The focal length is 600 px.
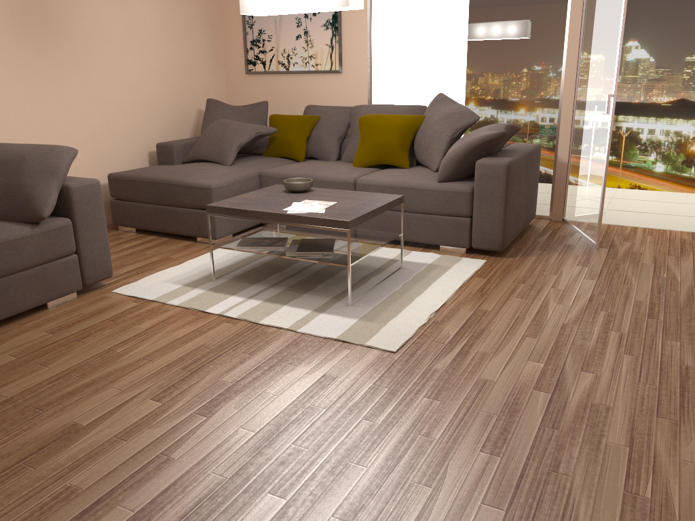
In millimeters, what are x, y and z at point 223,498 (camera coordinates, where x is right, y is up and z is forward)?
(-435, -835, 2112)

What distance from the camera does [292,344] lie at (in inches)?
130

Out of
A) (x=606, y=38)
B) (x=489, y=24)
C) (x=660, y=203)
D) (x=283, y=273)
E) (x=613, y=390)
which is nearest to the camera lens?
(x=613, y=390)

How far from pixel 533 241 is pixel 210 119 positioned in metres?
3.47

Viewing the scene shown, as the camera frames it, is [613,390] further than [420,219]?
No

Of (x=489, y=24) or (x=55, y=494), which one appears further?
(x=489, y=24)

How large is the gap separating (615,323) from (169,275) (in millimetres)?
3017

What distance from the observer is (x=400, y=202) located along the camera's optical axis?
4288 millimetres

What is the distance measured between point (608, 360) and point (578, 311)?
650mm

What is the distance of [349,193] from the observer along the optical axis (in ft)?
14.6

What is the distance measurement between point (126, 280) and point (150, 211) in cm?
125

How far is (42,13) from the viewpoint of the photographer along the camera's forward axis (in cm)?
505

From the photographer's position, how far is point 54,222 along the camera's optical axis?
379 cm

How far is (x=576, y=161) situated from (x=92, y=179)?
405 cm

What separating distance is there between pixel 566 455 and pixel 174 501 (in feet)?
4.81

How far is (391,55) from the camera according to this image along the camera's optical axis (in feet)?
20.3

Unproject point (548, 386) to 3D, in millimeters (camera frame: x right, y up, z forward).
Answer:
(941, -589, 2816)

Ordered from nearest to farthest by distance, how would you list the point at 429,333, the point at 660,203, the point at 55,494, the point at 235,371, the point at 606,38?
the point at 55,494 → the point at 235,371 → the point at 429,333 → the point at 606,38 → the point at 660,203

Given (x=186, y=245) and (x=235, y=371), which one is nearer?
(x=235, y=371)

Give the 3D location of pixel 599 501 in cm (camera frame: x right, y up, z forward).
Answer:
(87, -83, 207)

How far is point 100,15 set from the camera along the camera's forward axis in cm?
556

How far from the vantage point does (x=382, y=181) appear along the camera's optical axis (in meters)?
5.00

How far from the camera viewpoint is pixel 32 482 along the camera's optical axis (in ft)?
7.25
